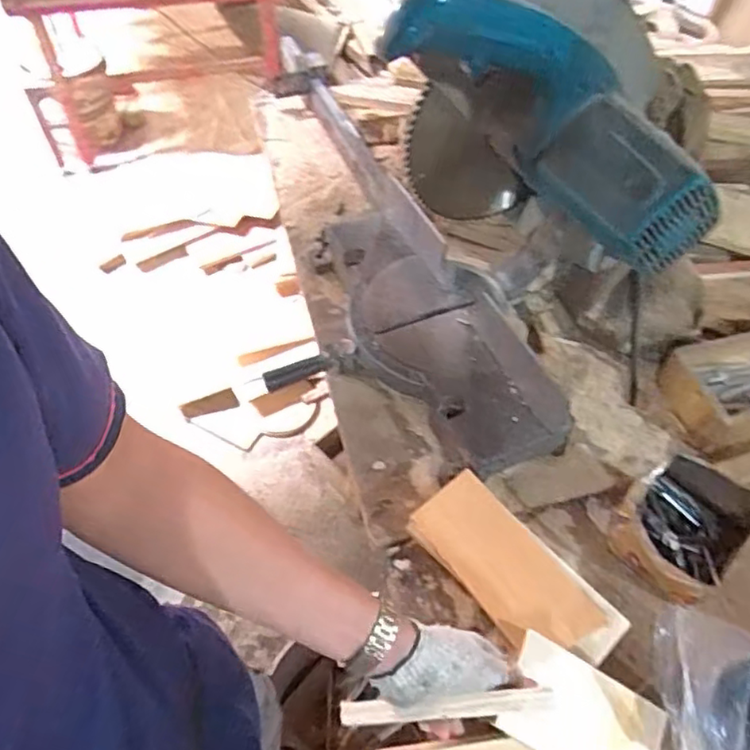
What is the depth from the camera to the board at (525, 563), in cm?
65.9
